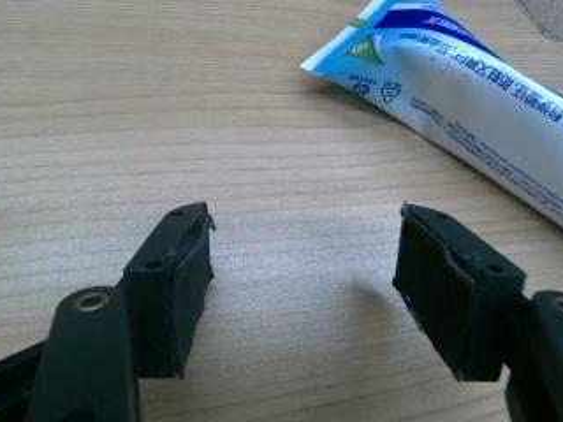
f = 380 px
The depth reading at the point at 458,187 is 14 cm.
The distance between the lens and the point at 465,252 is 7 cm.
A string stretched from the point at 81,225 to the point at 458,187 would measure 13 cm.
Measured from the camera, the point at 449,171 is 14 cm away.
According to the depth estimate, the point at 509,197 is 14 cm from the camera.
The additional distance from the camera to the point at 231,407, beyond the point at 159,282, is 3 cm.
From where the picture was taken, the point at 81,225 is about 11 cm away.
